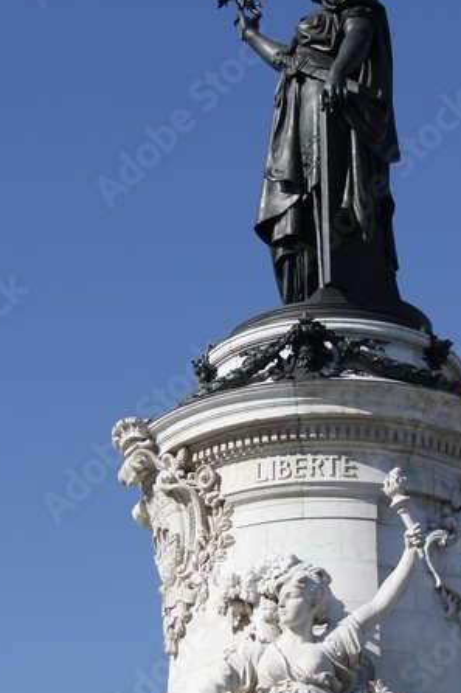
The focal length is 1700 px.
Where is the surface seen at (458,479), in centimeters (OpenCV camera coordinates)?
(198, 115, 1468)

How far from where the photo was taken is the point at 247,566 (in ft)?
46.0

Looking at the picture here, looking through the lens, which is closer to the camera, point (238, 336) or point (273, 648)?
point (273, 648)

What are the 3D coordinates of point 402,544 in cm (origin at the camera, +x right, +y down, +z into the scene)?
(143, 164, 1405)

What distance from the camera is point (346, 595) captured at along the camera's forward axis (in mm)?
13606

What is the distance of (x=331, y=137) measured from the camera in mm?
16974

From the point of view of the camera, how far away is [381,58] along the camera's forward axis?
17.5m

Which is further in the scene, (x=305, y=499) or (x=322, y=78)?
(x=322, y=78)

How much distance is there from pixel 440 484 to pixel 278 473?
1404 millimetres

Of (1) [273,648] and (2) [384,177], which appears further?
(2) [384,177]

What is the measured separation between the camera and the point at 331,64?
17359mm

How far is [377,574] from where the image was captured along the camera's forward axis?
1379cm

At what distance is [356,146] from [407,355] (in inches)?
102

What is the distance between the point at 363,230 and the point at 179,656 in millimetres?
4666

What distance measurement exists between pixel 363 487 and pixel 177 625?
6.82ft

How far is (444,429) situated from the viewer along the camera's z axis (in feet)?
47.5

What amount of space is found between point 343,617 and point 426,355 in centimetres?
310

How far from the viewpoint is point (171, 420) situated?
1500 centimetres

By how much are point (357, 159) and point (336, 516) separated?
4355 millimetres

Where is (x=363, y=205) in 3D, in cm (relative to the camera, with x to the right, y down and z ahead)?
(131, -137, 1673)

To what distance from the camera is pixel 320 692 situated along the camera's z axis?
1254cm
